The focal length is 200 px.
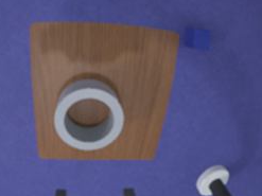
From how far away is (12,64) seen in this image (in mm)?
280

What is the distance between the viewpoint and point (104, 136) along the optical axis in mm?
316

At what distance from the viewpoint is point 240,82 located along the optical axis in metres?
0.392

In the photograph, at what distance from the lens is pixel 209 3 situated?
1.047 feet

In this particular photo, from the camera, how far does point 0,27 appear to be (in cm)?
25.5

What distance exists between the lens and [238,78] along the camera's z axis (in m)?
0.388

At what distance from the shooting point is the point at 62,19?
27.7 centimetres

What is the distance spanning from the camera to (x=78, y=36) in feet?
0.961

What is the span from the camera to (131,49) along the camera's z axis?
319mm

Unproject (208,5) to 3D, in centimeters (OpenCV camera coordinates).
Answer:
(14.2, -16.1, 32.0)
